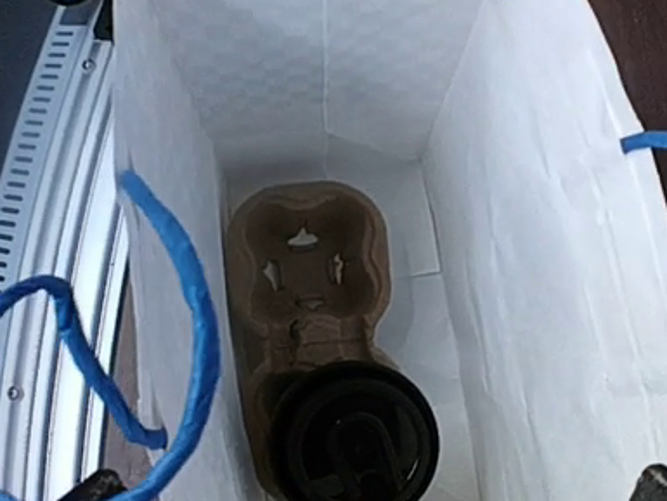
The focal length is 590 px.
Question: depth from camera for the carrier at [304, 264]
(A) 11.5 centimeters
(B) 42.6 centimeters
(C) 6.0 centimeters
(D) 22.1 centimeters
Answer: (B) 42.6 centimeters

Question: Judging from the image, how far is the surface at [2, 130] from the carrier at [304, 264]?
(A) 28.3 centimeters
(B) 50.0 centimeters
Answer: (A) 28.3 centimeters

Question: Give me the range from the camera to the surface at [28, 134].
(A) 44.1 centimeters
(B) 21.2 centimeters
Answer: (A) 44.1 centimeters

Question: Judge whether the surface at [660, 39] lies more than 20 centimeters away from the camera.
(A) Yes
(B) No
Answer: (A) Yes

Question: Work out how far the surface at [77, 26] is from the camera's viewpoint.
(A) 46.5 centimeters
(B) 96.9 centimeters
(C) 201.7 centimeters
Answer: (A) 46.5 centimeters

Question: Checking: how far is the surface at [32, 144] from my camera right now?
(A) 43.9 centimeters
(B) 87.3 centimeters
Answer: (A) 43.9 centimeters

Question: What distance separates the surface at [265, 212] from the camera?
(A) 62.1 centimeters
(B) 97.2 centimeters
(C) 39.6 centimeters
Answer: (C) 39.6 centimeters

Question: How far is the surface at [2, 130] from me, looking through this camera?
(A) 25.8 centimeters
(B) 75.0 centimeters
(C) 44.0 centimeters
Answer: (C) 44.0 centimeters

